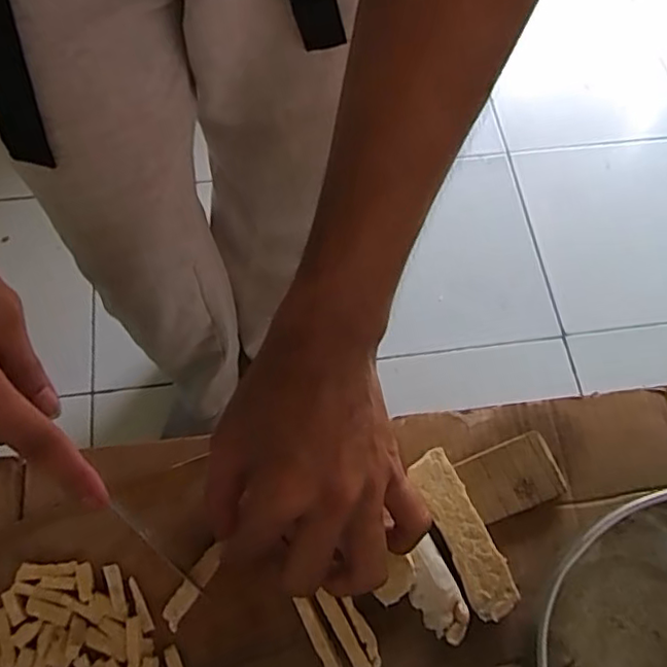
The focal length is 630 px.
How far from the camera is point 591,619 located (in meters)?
0.334

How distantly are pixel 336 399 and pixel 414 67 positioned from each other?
15.4 cm

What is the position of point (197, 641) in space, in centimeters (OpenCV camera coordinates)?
(-7.0, 15.9, 32.3)

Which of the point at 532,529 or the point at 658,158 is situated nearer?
the point at 532,529

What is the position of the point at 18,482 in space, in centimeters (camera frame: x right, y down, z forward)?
(-18.1, 8.5, 35.9)

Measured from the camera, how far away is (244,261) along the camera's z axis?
823 mm

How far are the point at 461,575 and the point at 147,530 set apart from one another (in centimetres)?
17.2

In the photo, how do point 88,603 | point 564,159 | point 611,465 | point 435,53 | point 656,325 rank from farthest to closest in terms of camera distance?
point 564,159
point 656,325
point 611,465
point 88,603
point 435,53

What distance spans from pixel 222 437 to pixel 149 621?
0.104 meters

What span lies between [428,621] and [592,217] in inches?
51.91

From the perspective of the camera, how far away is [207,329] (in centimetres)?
78.2

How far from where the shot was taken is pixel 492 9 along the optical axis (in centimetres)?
27.6

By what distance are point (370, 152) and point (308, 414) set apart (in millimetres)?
125

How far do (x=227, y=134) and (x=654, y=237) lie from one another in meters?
1.073

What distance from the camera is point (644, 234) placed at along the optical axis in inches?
53.47

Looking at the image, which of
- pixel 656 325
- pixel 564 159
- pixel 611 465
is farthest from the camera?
pixel 564 159

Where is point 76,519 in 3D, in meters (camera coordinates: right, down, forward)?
(-0.144, 0.104, 0.350)

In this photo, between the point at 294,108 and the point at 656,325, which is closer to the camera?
the point at 294,108

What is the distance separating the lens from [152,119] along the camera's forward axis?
19.37 inches

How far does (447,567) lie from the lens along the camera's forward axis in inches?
13.07

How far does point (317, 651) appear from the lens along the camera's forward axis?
31.7cm

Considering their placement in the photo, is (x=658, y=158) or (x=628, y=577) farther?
(x=658, y=158)

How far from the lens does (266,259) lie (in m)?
0.802
